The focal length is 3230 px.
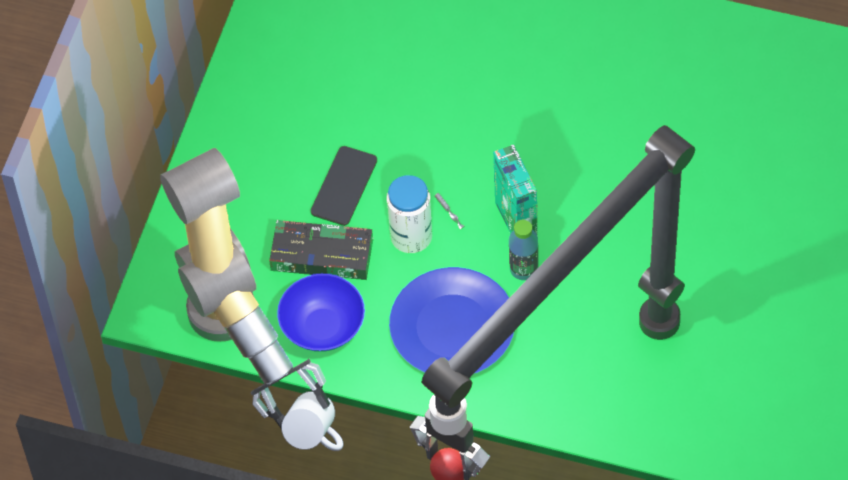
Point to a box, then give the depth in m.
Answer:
(321, 249), 5.484 m

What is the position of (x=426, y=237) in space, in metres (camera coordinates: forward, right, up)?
(5.488, 0.004, 0.004)

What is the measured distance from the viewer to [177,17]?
5.75 m

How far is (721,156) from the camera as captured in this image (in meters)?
5.59

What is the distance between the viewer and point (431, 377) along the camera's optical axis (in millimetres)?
4843

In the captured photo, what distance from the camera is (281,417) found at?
5221 mm

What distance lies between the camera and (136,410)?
6113mm

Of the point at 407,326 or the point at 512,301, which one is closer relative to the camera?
the point at 512,301

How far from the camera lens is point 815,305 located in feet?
17.83

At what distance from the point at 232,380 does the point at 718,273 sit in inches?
47.11

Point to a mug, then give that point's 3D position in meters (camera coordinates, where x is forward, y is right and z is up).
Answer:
[310, 424], at (5.177, -0.182, -0.296)

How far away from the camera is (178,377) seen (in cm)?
627.2

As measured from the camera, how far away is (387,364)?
212.91 inches

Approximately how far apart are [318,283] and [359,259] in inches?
3.20

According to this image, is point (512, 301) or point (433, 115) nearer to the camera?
point (512, 301)

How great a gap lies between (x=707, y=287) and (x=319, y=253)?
66.0 centimetres

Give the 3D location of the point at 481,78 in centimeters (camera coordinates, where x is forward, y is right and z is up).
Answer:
(569.1, 10.1, 28.5)

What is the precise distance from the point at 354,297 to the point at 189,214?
1.546 feet
